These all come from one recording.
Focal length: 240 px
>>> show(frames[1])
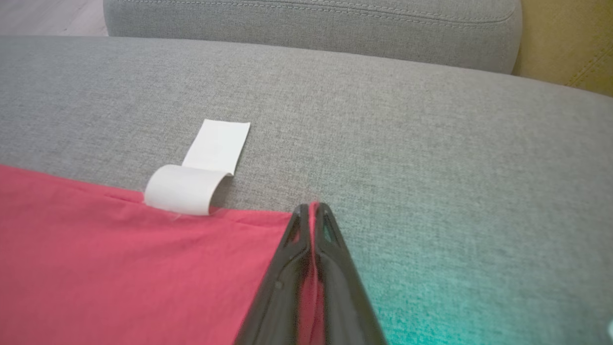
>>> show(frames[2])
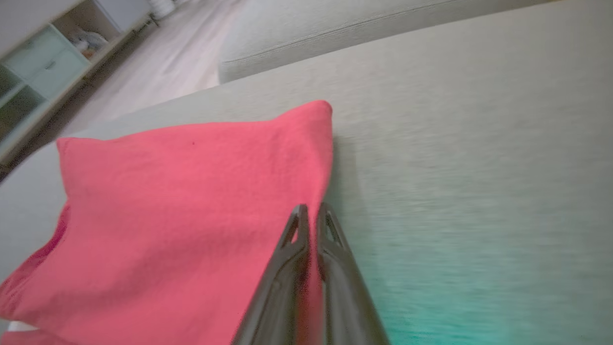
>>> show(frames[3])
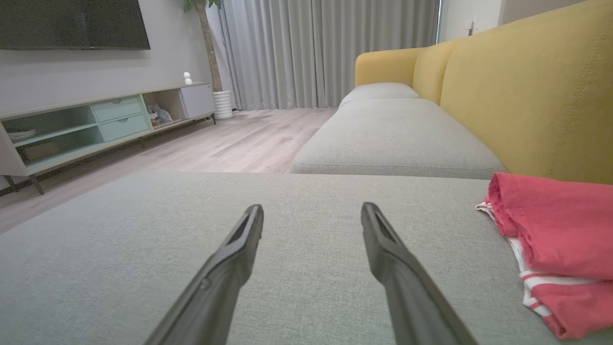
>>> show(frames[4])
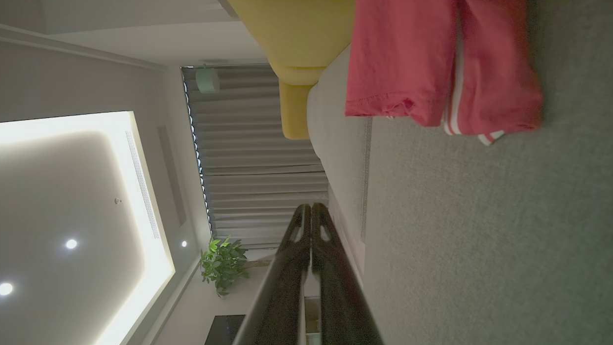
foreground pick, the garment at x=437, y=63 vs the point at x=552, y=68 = The point at x=552, y=68.
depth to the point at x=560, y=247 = 0.100 m.
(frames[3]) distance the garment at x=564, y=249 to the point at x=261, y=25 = 4.010 m.
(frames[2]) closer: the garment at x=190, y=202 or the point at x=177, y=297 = The point at x=177, y=297.
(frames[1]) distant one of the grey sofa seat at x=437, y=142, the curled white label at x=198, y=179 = The grey sofa seat.
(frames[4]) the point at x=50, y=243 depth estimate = 1.836 m.
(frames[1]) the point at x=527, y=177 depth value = 0.111 m.
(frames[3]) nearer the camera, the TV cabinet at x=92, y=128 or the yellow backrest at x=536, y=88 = The yellow backrest.
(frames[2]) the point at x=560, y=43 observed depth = 0.158 m.
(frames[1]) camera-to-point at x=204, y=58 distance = 0.171 m.
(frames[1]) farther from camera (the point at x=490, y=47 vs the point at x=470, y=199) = The point at x=490, y=47.
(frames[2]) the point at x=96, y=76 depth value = 2.240 m.
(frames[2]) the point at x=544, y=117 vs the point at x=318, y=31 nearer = The point at x=544, y=117.
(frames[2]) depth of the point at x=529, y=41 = 0.168 m.
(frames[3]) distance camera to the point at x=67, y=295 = 0.238 m.
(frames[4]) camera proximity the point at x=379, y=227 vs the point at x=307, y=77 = The point at x=379, y=227.
